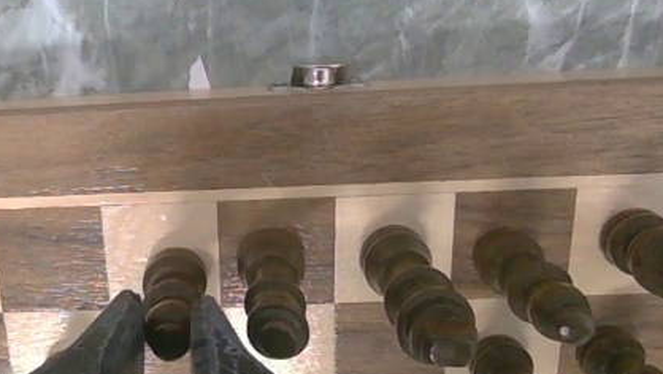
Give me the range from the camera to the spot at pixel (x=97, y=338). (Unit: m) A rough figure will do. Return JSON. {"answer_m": 0.11}
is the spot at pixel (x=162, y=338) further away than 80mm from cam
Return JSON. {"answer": true}
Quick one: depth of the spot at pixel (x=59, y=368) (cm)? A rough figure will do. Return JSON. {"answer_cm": 9}
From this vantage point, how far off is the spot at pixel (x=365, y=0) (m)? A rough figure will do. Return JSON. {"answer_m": 0.19}
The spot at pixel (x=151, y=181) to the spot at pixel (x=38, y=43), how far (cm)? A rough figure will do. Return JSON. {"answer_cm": 5}
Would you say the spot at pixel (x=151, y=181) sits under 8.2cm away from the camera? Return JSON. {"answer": false}
